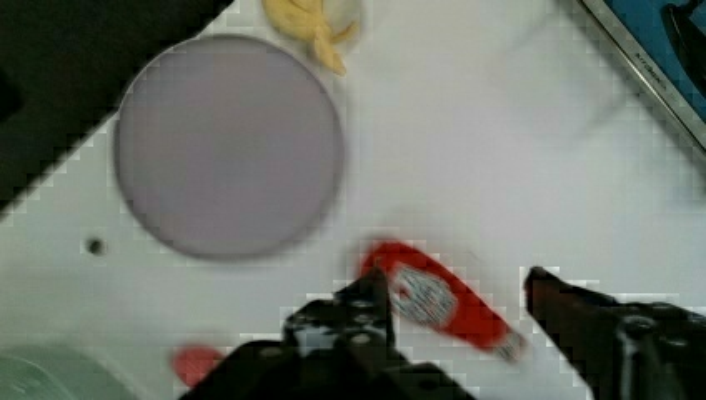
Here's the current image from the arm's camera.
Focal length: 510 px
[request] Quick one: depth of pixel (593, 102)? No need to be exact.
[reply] 60cm
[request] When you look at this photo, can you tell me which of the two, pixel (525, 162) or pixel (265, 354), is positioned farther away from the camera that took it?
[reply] pixel (525, 162)
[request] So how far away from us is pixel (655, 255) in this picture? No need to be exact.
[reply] 60cm
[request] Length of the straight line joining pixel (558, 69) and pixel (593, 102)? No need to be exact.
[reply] 6cm
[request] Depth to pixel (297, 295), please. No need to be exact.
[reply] 59cm
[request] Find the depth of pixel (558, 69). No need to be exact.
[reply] 60cm
